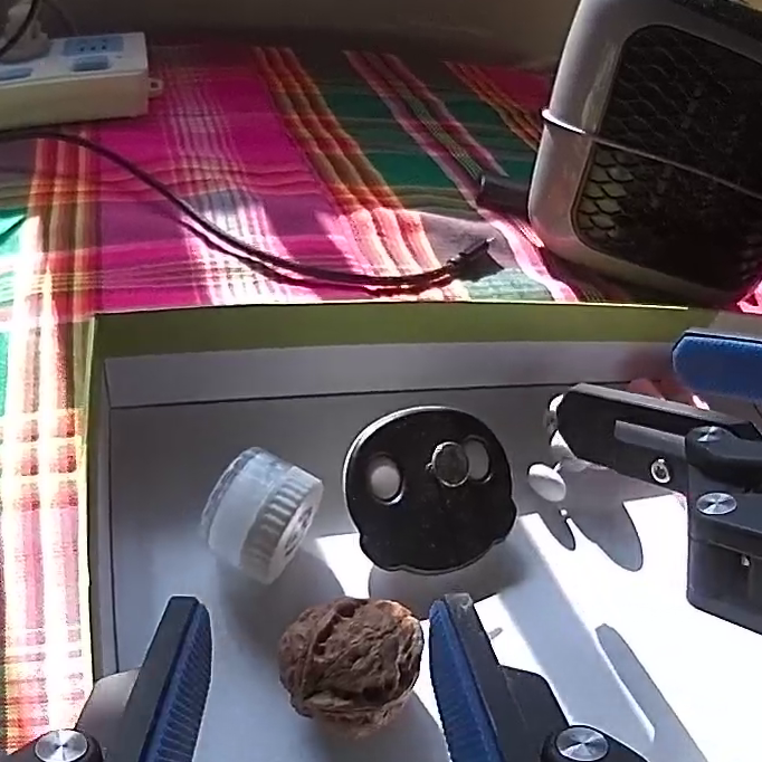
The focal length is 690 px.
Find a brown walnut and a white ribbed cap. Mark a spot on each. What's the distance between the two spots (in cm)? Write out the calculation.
Brown walnut: at (349, 670), depth ≈ 12.5 cm
White ribbed cap: at (265, 512), depth ≈ 14.6 cm
Gap across the image ≈ 3.3 cm
Depth gap = 14.6 − 12.5 = 2.1 cm
Distance = √(gap across the image² + depth gap²) = √(3.3² + 2.1²) = 3.9 cm
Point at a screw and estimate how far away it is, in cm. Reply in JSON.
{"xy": [550, 482], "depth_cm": 18.5}
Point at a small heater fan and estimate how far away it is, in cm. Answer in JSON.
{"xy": [682, 126], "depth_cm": 21.3}
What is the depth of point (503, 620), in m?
0.165
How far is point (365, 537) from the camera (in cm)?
16.1
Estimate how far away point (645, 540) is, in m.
0.186
